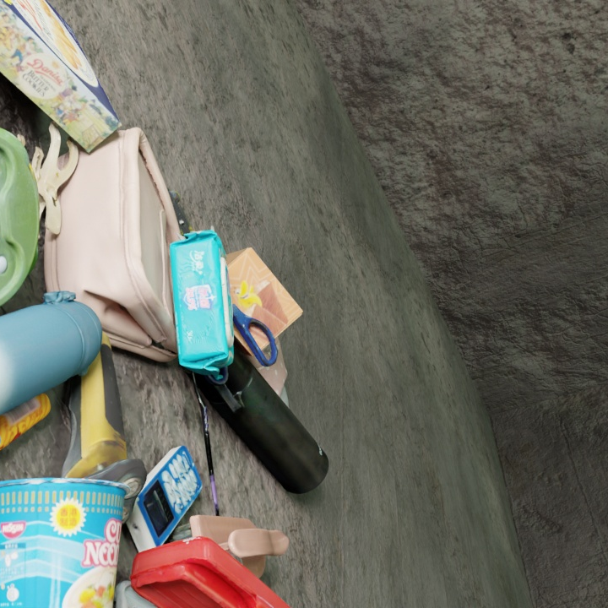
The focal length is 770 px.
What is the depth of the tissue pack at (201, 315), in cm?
72.8
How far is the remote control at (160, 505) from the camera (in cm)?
68.9
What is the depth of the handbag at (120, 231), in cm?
76.2
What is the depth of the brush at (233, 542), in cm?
72.5
